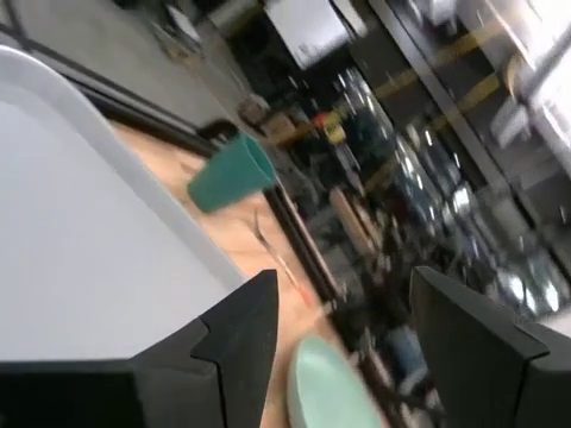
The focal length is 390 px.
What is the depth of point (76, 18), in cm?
251.4
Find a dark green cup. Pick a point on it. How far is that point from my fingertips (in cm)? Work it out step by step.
Where the fingertips would meet: at (343, 285), depth ≈ 11.0 cm
Dark green cup: at (237, 174), depth ≈ 48.5 cm
Ahead = object depth - fingertip depth = 48.5 - 11.0 = 37.5 cm
Right of the fingertips ≈ -9.9 cm
Down from the fingertips ≈ -7.4 cm
Distance = sqrt(ahead^2 + right^2 + down^2) = sqrt(37.5^2 + (-9.9)^2 + (-7.4)^2) = 39.5 cm
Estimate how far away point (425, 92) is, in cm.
491.4
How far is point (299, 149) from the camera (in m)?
5.341
